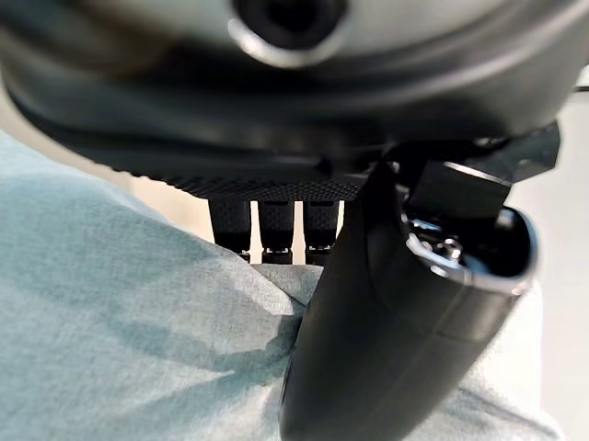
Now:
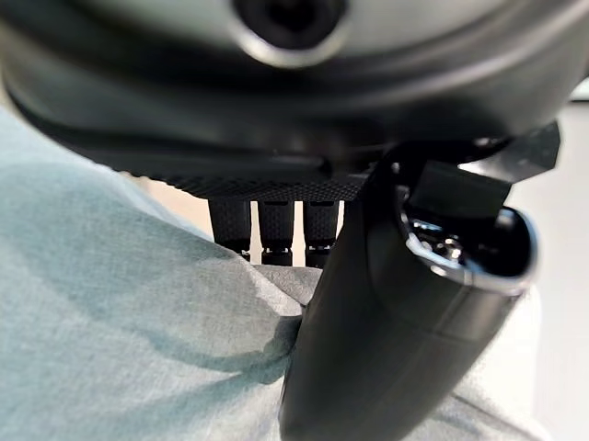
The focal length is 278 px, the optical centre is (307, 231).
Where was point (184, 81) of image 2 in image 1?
on the gripper
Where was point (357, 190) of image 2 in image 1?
on the gripper
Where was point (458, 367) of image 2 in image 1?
on the gripper
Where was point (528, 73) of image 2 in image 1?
on the gripper
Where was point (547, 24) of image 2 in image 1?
on the gripper
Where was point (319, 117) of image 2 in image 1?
on the gripper
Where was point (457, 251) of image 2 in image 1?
on the gripper
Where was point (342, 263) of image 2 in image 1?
on the gripper
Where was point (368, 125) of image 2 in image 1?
on the gripper
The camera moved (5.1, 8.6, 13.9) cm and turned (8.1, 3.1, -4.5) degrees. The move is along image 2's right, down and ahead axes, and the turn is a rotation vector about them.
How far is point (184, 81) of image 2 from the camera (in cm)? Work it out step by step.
Same point in image 1: it moves with the camera, so can't triangulate
Estimated depth ≈ 5.1 cm
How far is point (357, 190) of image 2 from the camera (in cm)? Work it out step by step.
Same point in image 1: it moves with the camera, so can't triangulate
Estimated depth ≈ 8.5 cm
